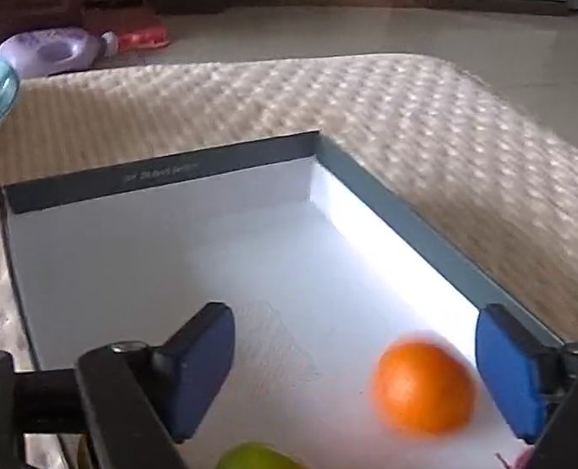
<question>Range to the spot at pixel column 529, row 401, in meters? A rough figure will do.</question>
<answer>The spot at pixel column 529, row 401 sits about 0.10 m away.</answer>
<question>Which one is farther, camera-wise: the spot at pixel column 59, row 60 or the spot at pixel column 315, row 190?</question>
<answer>The spot at pixel column 59, row 60 is more distant.</answer>
<question>Taking depth into account, what's the distance between the spot at pixel column 186, row 28 and the spot at pixel column 165, row 217, in meters? A rough figure will do.</question>
<answer>It's about 1.85 m.</answer>
<question>Depth of the spot at pixel column 180, row 129 from the viewer, in meters? A rough figure will do.</question>
<answer>About 0.41 m from the camera.</answer>
<question>What's the 3D distance the spot at pixel column 180, row 129 to the spot at pixel column 529, row 401, in meters? A rough figure will do.</question>
<answer>Best guess: 0.35 m.</answer>
